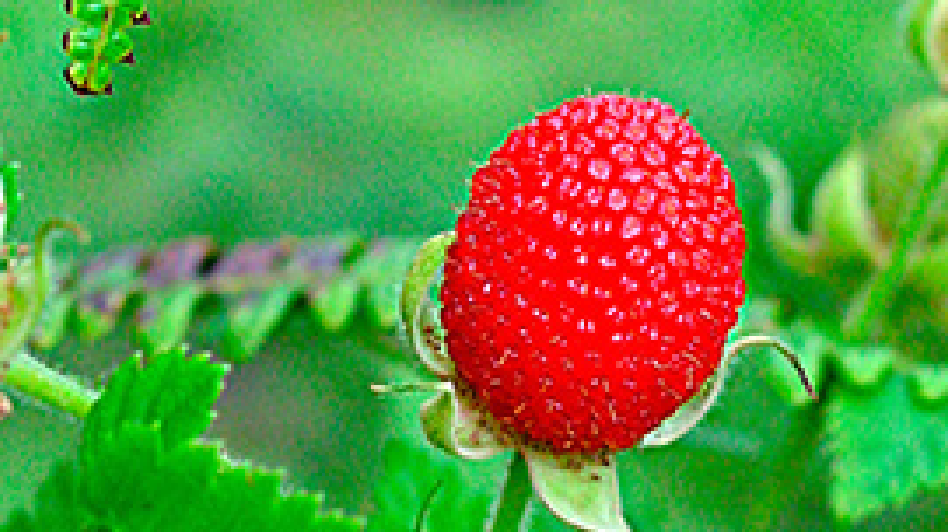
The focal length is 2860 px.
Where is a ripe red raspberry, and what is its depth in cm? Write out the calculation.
Pixel: (592, 274)
Endpoints: (543, 446), (645, 103)
Apparent size = √((645 − 543)² + (446 − 103)²) = 358 px
Physical size ≈ 1.9 cm
Depth = focal length × physical size ÷ apparent size = 2860 × 1.9 ÷ 358 = 15.2 cm
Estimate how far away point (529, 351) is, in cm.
15.3
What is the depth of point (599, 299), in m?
0.153
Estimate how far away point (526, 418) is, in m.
0.154
